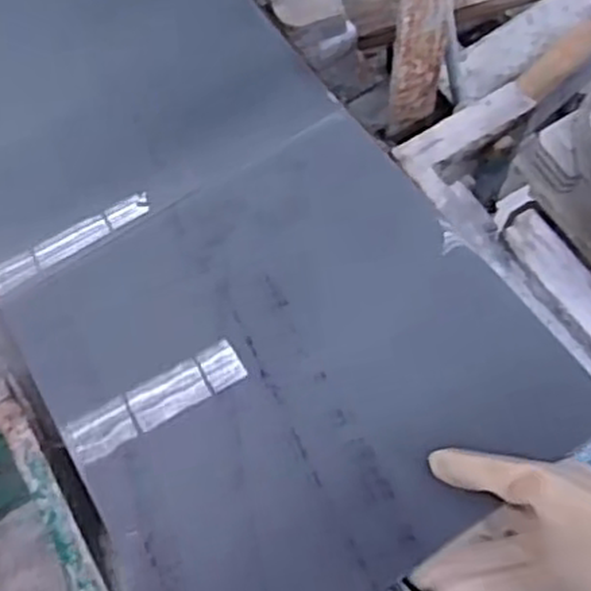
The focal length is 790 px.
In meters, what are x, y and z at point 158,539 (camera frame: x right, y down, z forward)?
(-0.084, 0.147, 0.495)

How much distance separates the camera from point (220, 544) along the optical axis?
1.610 ft

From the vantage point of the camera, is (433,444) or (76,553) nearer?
(433,444)

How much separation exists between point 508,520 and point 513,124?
33.7 cm

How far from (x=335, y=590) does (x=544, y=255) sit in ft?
0.96

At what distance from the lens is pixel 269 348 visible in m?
0.54

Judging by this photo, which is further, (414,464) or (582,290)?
(582,290)

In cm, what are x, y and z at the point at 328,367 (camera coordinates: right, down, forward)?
(2.1, 4.6, 53.1)

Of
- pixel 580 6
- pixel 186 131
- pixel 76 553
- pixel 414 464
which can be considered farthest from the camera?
pixel 580 6

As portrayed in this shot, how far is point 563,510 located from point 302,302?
0.21 meters

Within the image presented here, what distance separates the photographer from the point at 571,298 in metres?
0.60

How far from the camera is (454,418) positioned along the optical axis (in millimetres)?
508

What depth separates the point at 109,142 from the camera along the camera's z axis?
24.71 inches

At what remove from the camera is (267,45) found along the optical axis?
64.2 cm

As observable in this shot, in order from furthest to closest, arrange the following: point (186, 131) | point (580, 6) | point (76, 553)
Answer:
1. point (580, 6)
2. point (186, 131)
3. point (76, 553)

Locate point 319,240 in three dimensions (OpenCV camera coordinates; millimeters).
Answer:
(16, -41, 572)

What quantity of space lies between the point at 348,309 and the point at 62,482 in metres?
0.24

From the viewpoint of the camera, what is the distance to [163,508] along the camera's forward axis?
50.2 centimetres

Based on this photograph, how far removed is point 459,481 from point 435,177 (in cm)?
26.6

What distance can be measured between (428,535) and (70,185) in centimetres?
36.6

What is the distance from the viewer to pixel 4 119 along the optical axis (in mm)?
639

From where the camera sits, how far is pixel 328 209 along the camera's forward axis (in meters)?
0.58
